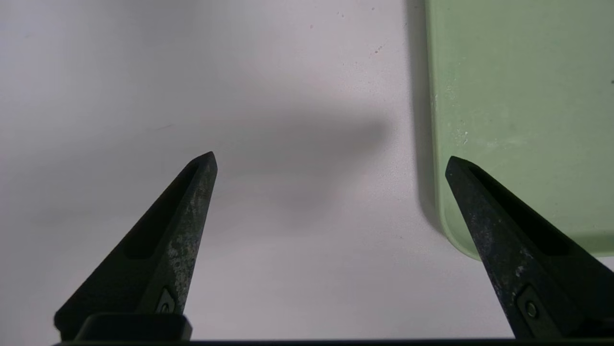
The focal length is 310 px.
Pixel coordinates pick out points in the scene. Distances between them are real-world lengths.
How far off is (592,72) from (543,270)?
0.445 feet

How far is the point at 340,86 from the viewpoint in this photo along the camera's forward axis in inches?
6.47

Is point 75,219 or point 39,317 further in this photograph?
point 39,317

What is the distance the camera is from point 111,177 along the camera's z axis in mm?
190

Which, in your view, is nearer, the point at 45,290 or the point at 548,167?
the point at 548,167

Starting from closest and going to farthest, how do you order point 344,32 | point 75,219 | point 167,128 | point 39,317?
point 344,32
point 167,128
point 75,219
point 39,317

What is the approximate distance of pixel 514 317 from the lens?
8.3cm

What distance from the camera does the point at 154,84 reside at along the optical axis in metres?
0.174

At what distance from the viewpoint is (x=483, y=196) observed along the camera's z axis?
0.313 feet

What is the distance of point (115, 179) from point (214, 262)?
3.14 inches

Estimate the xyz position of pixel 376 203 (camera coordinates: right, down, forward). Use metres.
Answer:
(0.040, 0.016, 0.177)

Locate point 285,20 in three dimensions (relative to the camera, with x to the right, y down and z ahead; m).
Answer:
(-0.011, -0.080, 0.160)

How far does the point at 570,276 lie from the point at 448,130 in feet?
0.345

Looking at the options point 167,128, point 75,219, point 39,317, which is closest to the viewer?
point 167,128

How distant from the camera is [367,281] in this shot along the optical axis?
0.189 metres

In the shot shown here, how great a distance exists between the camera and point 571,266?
71 millimetres

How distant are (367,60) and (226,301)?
6.68 inches

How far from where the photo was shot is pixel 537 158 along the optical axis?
0.161 metres

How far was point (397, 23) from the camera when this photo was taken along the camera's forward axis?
15.5cm

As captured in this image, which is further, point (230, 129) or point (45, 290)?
point (45, 290)

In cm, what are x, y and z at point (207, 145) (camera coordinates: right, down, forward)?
(-5.7, -1.7, 17.9)

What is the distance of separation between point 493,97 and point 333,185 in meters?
0.094

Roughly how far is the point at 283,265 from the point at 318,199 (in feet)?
0.157
